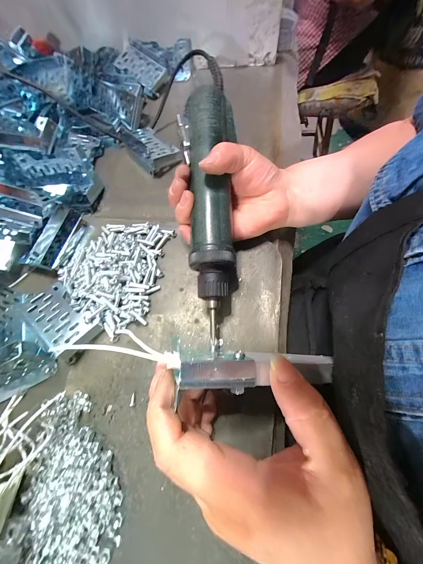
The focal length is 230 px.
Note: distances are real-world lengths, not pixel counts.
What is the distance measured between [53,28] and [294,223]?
0.52 metres

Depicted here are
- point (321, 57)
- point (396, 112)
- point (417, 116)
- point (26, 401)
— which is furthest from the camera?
point (396, 112)

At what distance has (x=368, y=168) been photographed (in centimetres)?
23.7

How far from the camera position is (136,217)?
0.945ft

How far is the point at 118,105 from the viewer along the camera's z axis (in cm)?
34.6

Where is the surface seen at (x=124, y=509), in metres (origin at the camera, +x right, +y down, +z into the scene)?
(-0.068, 0.177, 0.176)

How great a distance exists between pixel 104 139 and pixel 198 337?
1.100 ft

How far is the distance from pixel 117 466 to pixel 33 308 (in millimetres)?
165

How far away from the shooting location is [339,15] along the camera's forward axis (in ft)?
2.27

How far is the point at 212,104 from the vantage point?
0.22 metres

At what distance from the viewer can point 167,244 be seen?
0.877 ft

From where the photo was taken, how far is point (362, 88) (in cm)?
83.2

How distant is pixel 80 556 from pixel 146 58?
23.92 inches

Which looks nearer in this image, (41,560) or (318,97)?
(41,560)

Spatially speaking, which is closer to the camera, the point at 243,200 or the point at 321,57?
the point at 243,200

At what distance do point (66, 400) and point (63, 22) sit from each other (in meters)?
0.57

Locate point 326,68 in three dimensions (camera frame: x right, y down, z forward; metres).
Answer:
(0.409, -0.762, 0.809)

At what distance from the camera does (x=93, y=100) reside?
36.0 centimetres

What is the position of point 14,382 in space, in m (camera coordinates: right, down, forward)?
(-0.193, 0.098, 0.221)

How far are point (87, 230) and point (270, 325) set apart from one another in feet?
0.82

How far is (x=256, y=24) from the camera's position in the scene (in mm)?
354

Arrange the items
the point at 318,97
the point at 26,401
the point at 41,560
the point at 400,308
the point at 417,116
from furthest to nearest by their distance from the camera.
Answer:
the point at 318,97 > the point at 417,116 > the point at 26,401 > the point at 41,560 > the point at 400,308

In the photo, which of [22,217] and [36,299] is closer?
[36,299]
